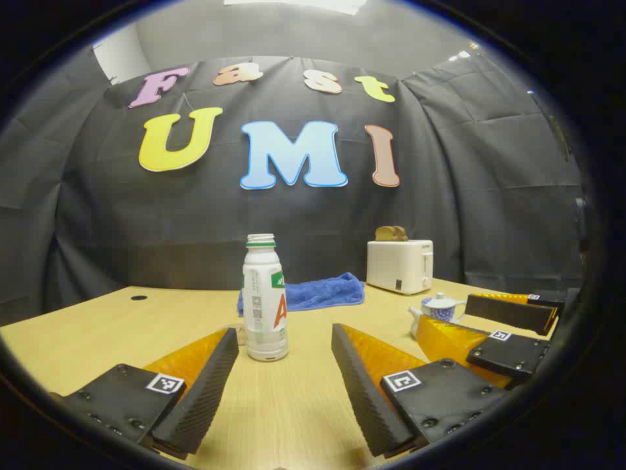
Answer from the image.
Comparing the surface at (257, 266) with the surface at (186, 93), the nearer to the camera is the surface at (257, 266).
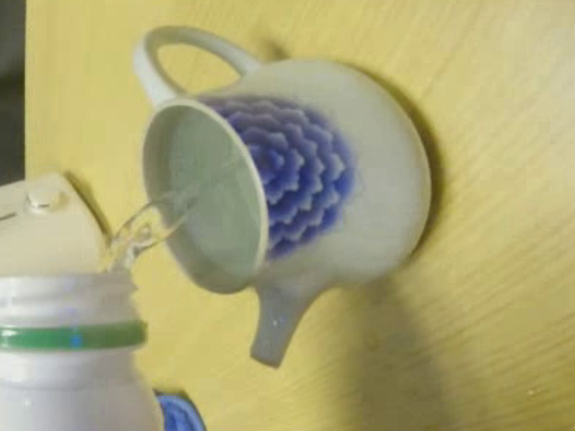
Comparing the surface at (384, 149) with the surface at (327, 341), the nearer to the camera is the surface at (384, 149).
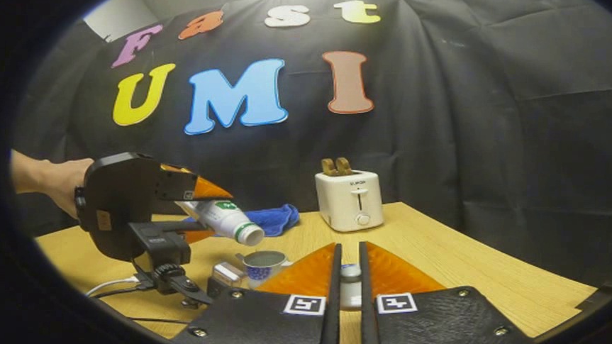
Comparing the surface at (337, 60) with the white toaster @ (349, 198), the nearer to the camera is the white toaster @ (349, 198).
